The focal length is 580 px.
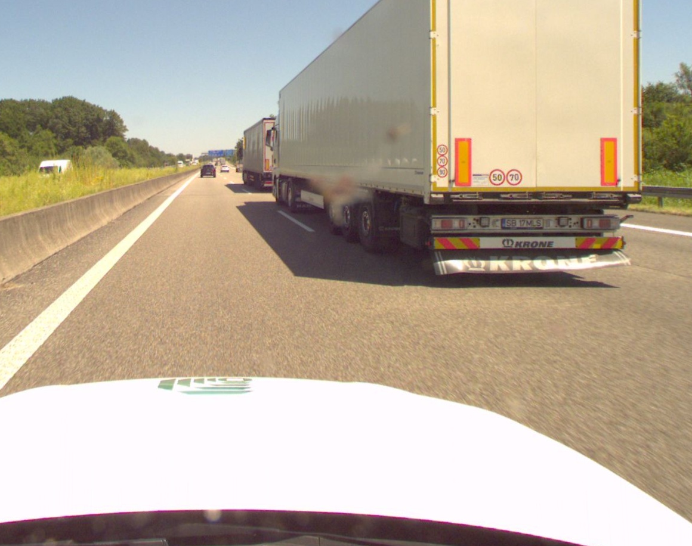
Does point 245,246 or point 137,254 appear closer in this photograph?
point 137,254

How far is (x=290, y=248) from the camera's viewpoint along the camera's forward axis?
10566 mm

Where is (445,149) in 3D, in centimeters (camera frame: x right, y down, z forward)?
(107, -138, 683)

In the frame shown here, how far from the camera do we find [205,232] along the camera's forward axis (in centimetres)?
1294

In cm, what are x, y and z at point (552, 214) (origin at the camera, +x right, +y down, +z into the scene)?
(262, -83, 860)

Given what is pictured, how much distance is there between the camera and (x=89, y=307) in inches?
235

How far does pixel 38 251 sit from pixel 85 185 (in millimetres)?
6865

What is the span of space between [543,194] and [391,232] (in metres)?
2.90

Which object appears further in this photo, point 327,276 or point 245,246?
point 245,246

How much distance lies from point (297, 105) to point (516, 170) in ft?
35.2

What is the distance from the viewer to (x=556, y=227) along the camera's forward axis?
22.7 feet

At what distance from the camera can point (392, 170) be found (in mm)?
8624

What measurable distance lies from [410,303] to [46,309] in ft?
12.7

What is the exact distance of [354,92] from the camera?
10.4 m

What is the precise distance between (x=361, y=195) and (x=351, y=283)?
3.28m

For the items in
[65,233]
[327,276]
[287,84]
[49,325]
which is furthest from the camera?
[287,84]

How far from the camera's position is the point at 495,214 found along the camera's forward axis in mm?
10469

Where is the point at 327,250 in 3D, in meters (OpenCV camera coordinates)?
(-0.35, -0.39, 10.43)

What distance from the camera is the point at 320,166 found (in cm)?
1350

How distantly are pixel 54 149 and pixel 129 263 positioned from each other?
31.7 ft

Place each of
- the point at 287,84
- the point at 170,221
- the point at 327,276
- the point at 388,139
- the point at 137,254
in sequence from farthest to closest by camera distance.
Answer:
the point at 287,84 → the point at 170,221 → the point at 137,254 → the point at 388,139 → the point at 327,276

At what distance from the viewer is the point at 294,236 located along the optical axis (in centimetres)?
1236

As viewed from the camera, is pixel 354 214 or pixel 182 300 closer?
pixel 182 300
